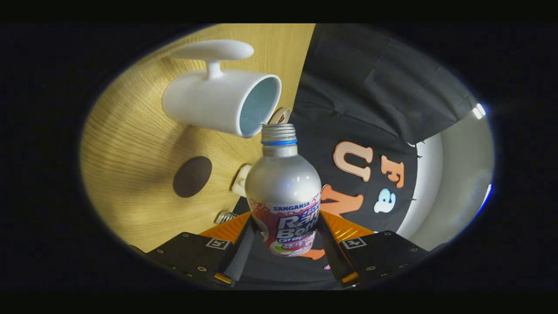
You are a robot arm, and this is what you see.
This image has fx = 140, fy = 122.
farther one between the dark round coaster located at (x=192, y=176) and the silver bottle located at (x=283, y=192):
dark round coaster
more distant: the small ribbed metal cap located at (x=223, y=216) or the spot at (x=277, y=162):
small ribbed metal cap located at (x=223, y=216)
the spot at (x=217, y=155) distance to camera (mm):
295
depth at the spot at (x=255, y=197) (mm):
100
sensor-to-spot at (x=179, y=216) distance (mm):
221
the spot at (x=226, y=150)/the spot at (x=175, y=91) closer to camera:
spot at (x=175, y=91)
